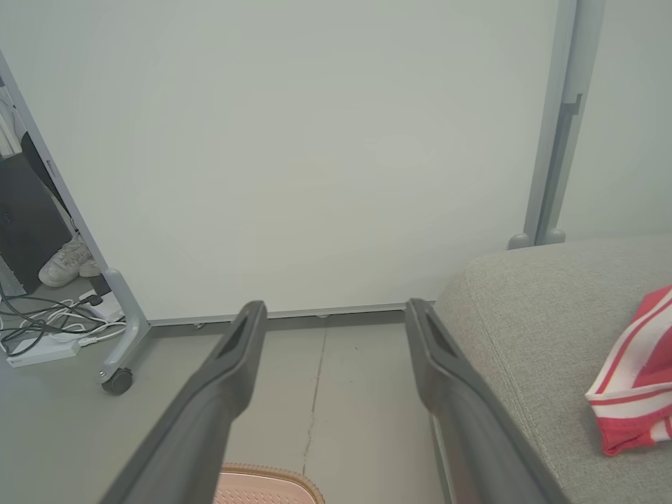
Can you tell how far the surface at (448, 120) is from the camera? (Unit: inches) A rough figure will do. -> That's 25 inches.
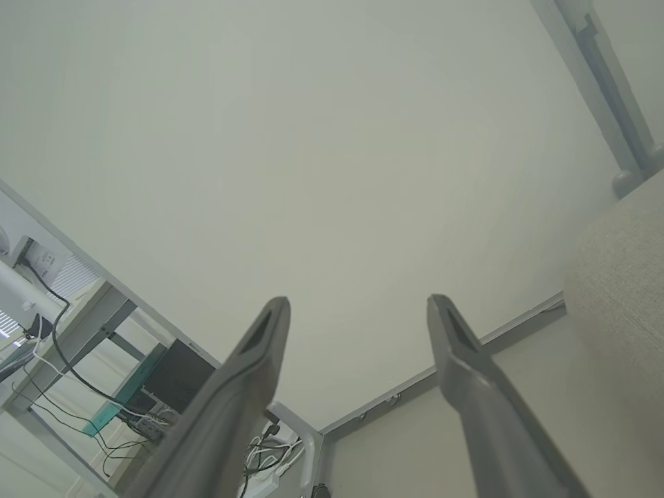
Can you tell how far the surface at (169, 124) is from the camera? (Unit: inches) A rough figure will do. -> That's 26 inches.
